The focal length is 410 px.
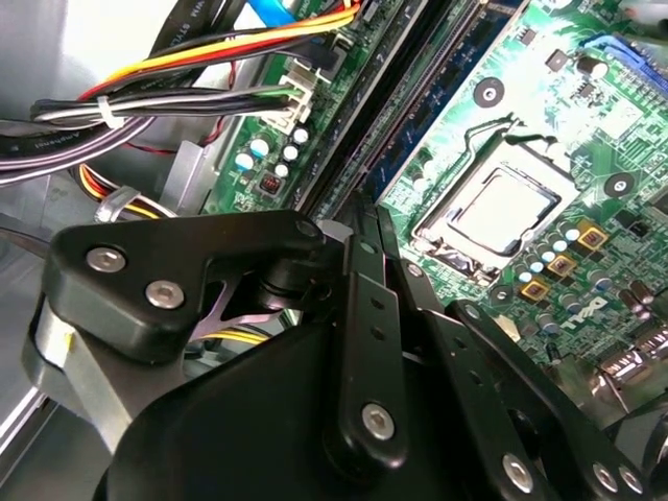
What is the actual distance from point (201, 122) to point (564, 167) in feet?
0.537

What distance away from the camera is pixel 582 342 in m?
0.236

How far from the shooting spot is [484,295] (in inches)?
8.71

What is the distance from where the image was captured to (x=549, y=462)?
0.085 metres

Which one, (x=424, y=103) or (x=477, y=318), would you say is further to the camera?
(x=424, y=103)

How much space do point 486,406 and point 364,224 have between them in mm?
83

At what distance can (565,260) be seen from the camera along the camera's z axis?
0.647 feet

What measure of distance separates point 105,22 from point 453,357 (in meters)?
0.194

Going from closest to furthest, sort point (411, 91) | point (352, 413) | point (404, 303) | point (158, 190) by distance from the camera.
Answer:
1. point (352, 413)
2. point (404, 303)
3. point (411, 91)
4. point (158, 190)

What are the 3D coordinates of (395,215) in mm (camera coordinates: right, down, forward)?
(30, -16, 199)

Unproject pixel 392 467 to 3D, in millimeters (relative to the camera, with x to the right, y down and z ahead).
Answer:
(9, 32, 60)

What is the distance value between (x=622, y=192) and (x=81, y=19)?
0.250 m

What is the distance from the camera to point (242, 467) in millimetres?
55

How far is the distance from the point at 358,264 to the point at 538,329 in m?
0.162

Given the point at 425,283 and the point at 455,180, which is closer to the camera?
the point at 425,283

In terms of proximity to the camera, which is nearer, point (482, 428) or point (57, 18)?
point (482, 428)

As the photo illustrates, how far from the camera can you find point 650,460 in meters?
0.185

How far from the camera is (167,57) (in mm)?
115

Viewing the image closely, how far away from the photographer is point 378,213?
165 mm

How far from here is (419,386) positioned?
0.085 metres

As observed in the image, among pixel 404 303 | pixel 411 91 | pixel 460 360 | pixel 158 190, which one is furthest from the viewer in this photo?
pixel 158 190

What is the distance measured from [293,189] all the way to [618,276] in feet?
0.559

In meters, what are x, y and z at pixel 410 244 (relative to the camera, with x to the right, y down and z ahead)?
(0.039, -0.002, 0.204)
